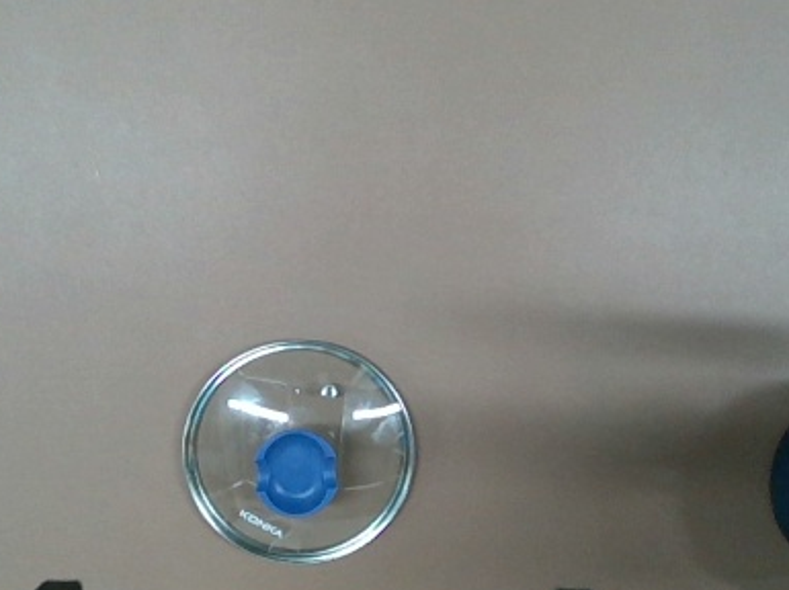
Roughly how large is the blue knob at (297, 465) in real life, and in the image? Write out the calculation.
Physical size: about 6.0 cm
Edges: (297, 431), (297, 517)
Size in the image = 517 - 431 = 86 px
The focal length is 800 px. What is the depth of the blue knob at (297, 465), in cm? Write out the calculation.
Distance from the camera = focal length * physical size / size in the image = 800 * 6.0 / 86 = 55.8 cm
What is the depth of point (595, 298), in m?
0.594
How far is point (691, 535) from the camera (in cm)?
62.2
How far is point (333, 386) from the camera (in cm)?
59.1
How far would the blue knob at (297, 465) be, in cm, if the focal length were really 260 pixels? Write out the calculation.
Distance from the camera = focal length * physical size / size in the image = 260 * 6.0 / 86 = 18.1 cm
